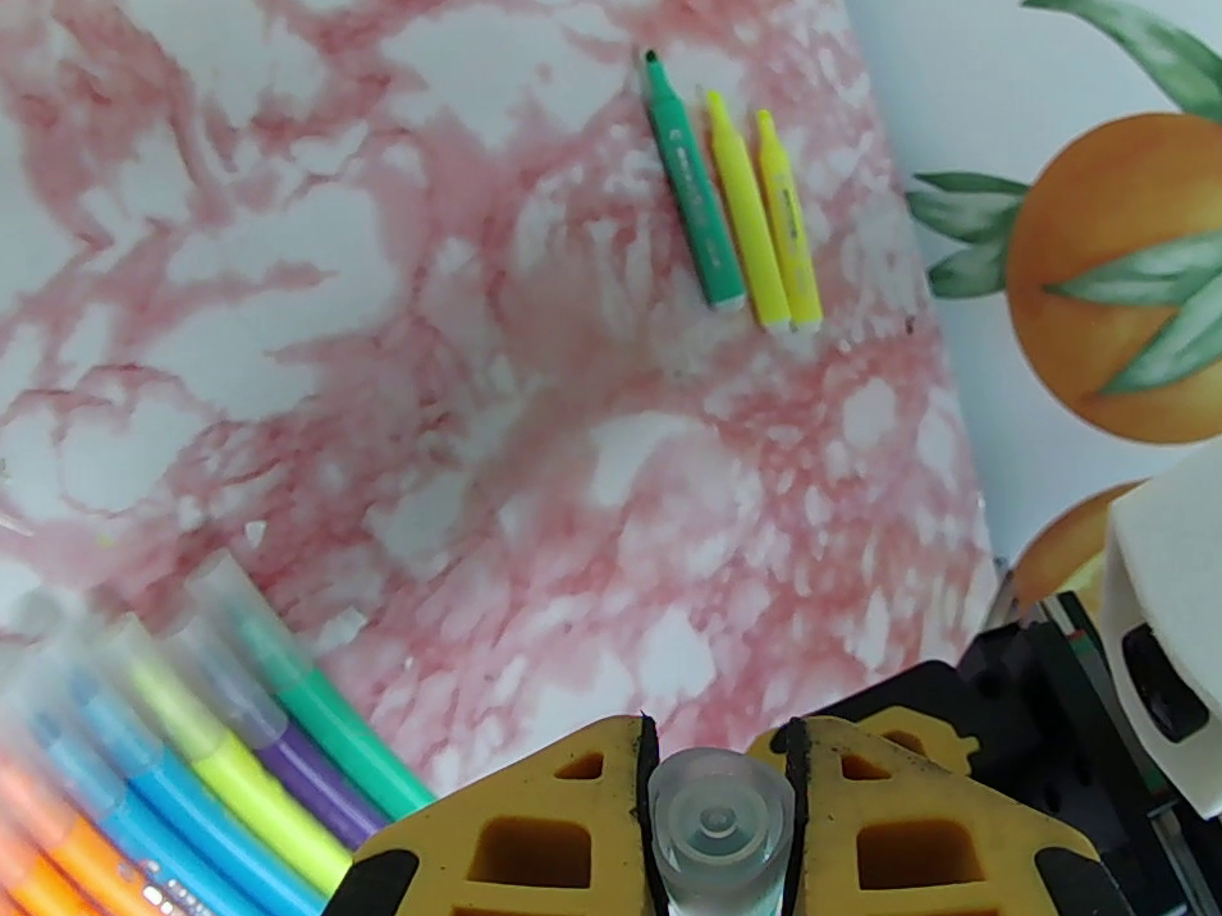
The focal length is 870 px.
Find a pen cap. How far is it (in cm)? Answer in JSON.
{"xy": [222, 587], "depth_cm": 17.0}
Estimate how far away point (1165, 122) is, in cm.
58.1
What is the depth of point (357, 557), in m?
0.216
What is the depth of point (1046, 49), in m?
0.611
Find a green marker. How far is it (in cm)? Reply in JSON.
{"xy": [676, 142], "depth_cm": 37.6}
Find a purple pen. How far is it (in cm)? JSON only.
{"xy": [198, 651], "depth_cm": 15.9}
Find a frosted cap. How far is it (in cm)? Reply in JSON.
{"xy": [722, 815], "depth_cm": 6.9}
